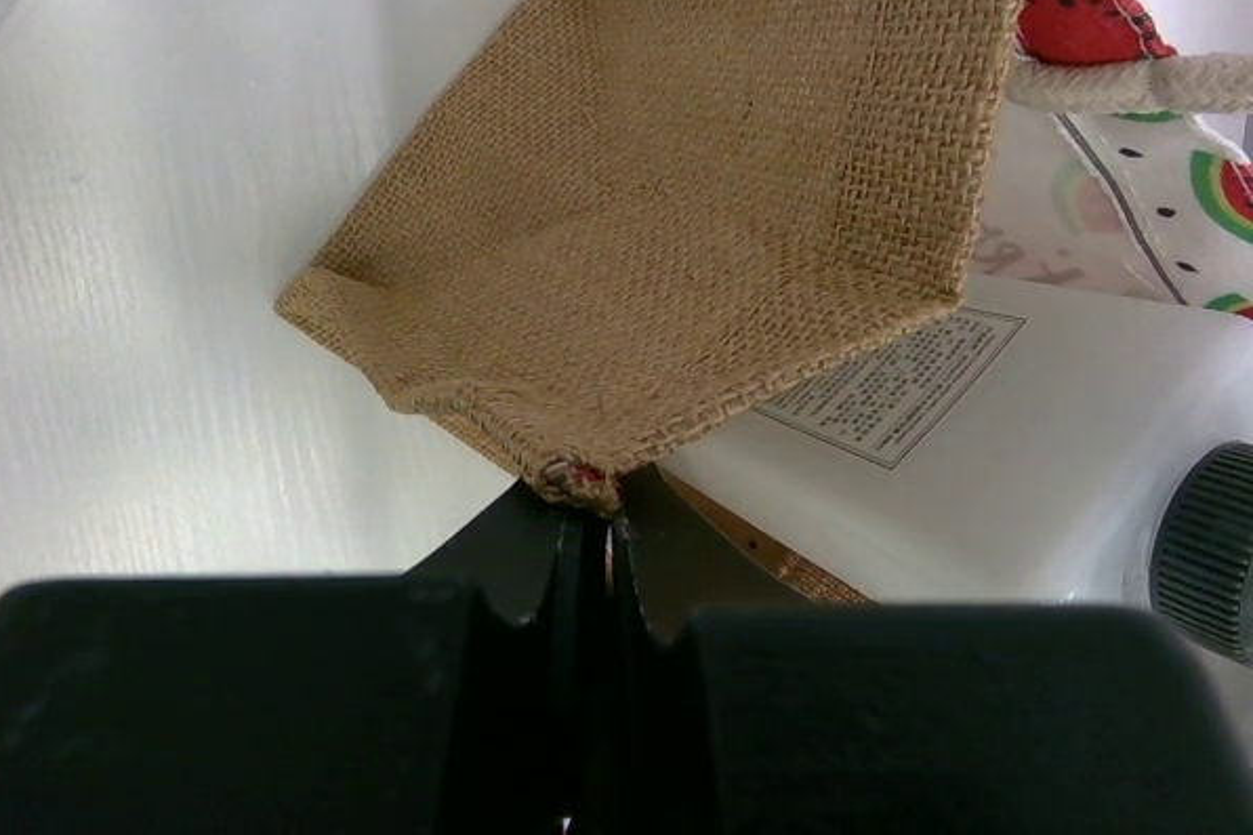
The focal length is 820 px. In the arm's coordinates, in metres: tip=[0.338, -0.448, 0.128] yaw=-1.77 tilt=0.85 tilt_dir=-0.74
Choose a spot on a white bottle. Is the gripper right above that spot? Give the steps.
White bottle: pixel (959, 436)
Where the gripper would land: (421, 346)
Gap right in the picture ≈ 0.064 m
Gap up in the picture ≈ -0.002 m
Picture right, in the arm's axes = (cos(yaw), sin(yaw)) = (cos(-1.77), sin(-1.77)) = (-0.198, -0.980)
Picture up, in the arm's axes = (-sin(yaw), cos(yaw)) = (0.980, -0.198)
Move = gap right × picture right + gap up × picture up = 0.064 × (-0.198, -0.980) + (-0.002) × (0.980, -0.198) = (-0.015, -0.062) m
Goal = tip + move = (0.338, -0.448) + (-0.015, -0.062) = (0.323, -0.510) m
Length of the move = √((-0.015)² + (-0.062)²) = 0.064 m
Lined up (within 0.02 m)? 0.064 ≥ 0.02, so no
